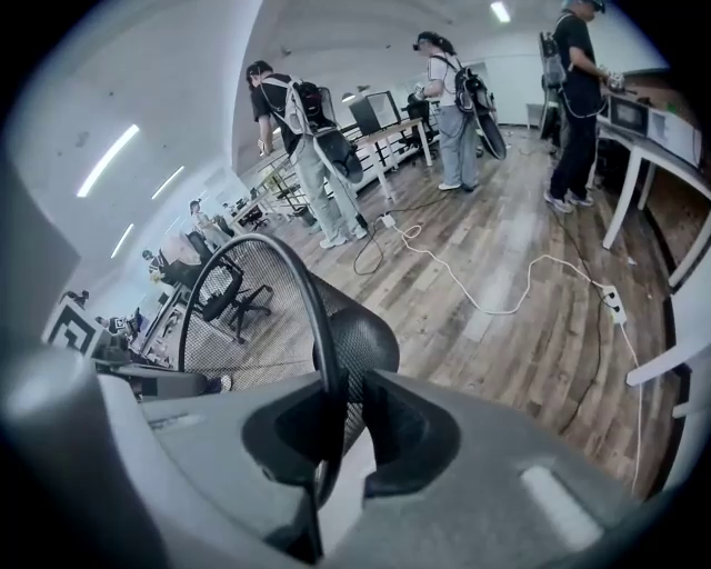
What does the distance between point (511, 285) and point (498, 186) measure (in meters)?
1.372

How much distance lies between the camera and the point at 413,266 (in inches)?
45.59

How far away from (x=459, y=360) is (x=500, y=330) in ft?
0.852

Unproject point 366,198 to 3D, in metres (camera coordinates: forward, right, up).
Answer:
(2.360, 0.141, 1.333)

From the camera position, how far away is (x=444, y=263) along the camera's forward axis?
1049 mm

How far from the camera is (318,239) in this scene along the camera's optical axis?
2.134 m

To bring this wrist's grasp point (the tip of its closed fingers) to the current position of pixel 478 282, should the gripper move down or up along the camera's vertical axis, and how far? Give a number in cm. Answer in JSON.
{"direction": "up", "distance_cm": 7.4}

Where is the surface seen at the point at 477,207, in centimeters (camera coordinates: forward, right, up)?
(126.2, 110.5, 72.8)

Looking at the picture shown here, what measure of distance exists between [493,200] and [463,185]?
0.448 meters

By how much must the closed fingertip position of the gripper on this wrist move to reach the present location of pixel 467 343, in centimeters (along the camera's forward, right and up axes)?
(60.0, 54.4, -22.7)

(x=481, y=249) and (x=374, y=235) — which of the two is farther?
(x=374, y=235)

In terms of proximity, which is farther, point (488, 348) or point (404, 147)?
point (404, 147)

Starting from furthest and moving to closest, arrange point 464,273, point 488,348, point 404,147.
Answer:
point 404,147 > point 464,273 > point 488,348

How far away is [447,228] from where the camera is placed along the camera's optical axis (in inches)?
49.37

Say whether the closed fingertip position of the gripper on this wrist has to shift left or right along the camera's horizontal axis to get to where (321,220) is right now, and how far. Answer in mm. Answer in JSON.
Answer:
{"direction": "left", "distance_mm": 366}

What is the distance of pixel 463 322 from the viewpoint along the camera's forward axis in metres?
0.775

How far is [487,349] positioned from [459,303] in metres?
0.286

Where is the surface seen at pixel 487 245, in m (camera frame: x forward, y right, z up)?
(0.988, 0.916, 0.291)

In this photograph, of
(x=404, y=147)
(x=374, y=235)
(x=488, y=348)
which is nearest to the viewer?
(x=488, y=348)

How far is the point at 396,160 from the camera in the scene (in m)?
2.761

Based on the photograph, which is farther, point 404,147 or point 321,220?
point 404,147

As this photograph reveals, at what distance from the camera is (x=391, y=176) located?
261.7 centimetres

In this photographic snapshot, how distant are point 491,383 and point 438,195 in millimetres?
1842

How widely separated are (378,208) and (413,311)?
152.7cm

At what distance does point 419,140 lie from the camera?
238.7 cm

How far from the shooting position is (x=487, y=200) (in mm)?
1262

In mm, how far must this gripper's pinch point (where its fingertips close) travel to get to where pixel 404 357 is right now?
807
